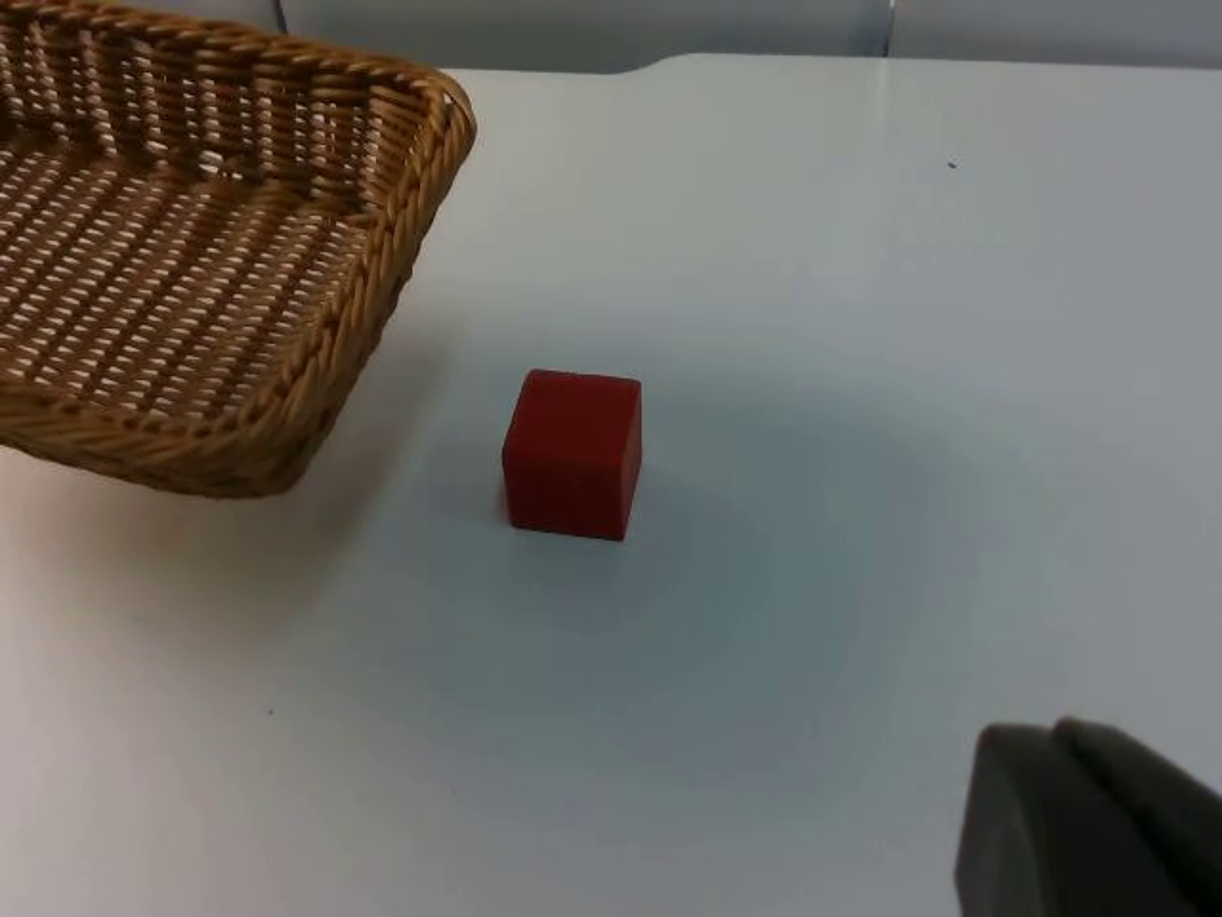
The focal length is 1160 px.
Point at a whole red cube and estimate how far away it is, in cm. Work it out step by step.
Pixel: (575, 453)
Opposite edges: (563, 533), (580, 375)
Size in the image = √((580 - 563)² + (533 - 375)²) = 159 px
Physical size ≈ 6.7 cm
Depth = focal length × physical size / size in the image = 1160 × 6.7 / 159 = 48.9 cm
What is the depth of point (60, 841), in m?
0.414
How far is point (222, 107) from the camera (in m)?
0.520
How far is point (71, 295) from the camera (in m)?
0.507
